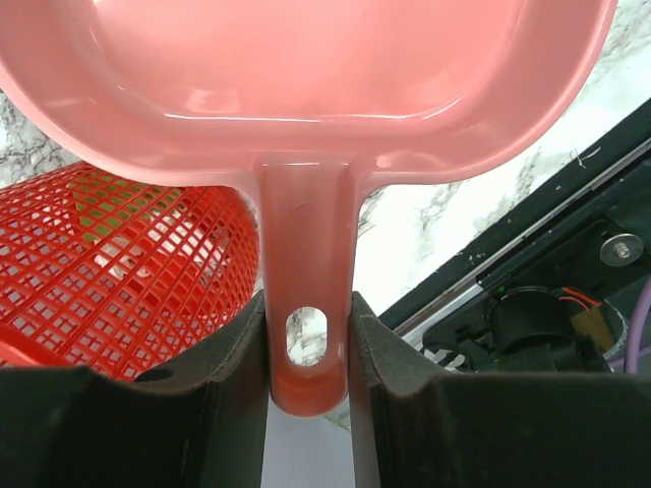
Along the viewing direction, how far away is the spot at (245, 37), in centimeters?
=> 11.4 cm
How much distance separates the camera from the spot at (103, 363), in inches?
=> 6.6 in
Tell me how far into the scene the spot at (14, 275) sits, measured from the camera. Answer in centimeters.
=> 16.3 cm
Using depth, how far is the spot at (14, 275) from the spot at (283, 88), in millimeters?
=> 137 mm
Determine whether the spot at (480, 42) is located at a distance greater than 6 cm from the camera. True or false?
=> true
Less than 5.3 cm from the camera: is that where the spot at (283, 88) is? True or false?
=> false
